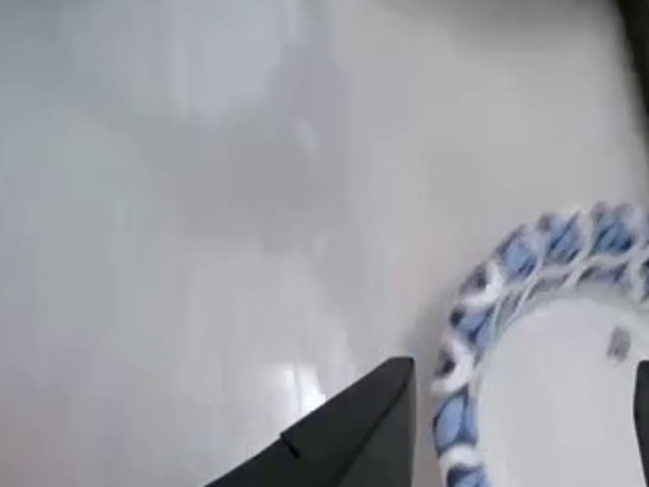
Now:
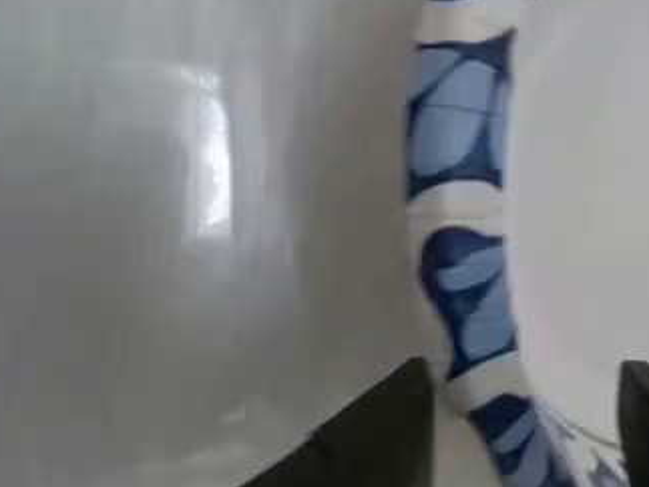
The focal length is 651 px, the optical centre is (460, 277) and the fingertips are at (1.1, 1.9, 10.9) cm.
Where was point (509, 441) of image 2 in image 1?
out of view
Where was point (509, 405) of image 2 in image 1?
out of view
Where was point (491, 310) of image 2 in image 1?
out of view
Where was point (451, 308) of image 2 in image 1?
out of view
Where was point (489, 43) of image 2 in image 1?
[460, 389]
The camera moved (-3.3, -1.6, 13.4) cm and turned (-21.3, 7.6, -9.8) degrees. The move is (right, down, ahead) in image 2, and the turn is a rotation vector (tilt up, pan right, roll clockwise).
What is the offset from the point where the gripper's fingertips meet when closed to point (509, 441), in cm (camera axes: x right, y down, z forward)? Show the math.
In image 1: out of view, so can't triangulate
Estimated depth ≈ 9.9 cm
Right of the camera = (x − centre x) × depth ÷ focal length = (509 − 460) × 9.9 ÷ 651 = 0.7 cm
Down from the camera = (y − centre y) × depth ÷ focal length = (441 − 277) × 9.9 ÷ 651 = 2.5 cm
From the fingertips = (right, down, depth) − fingertips = (0.7, 2.5, 9.9) − (1.1, 1.9, 10.9) = (-0.4, 0.6, -1.0) cm
Between the fingers? yes
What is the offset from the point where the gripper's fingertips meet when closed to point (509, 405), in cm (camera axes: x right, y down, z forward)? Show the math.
In image 1: out of view, so can't triangulate
Estimated depth ≈ 9.8 cm
Right of the camera = (x − centre x) × depth ÷ focal length = (509 − 460) × 9.8 ÷ 651 = 0.7 cm
Down from the camera = (y − centre y) × depth ÷ focal length = (405 − 277) × 9.8 ÷ 651 = 1.9 cm
From the fingertips = (right, down, depth) − fingertips = (0.7, 1.9, 9.8) − (1.1, 1.9, 10.9) = (-0.4, 0.0, -1.1) cm
Between the fingers? yes
